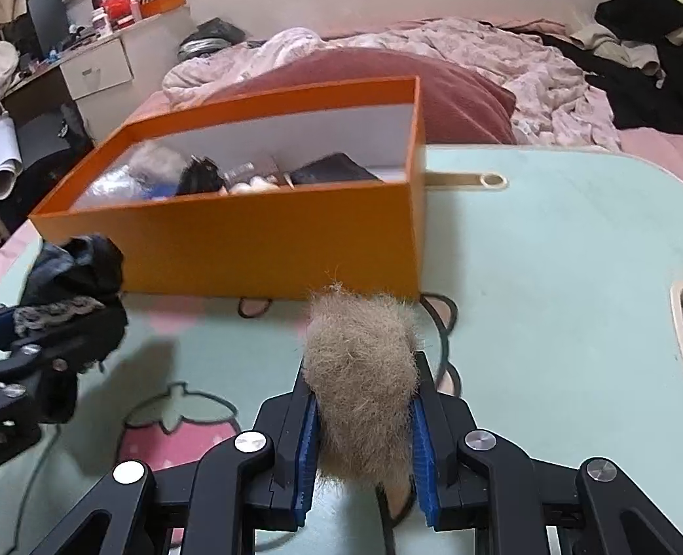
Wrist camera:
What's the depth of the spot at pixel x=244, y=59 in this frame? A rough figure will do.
The depth is 1.07 metres.

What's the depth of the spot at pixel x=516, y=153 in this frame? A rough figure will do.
The depth is 0.28 metres.

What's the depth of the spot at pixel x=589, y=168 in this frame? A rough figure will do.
The depth is 0.25 metres.

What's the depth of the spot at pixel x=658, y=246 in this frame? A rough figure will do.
The depth is 0.19 metres.

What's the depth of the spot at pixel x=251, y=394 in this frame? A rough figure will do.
The depth is 0.18 metres.

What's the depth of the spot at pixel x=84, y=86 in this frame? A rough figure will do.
The depth is 1.26 metres.

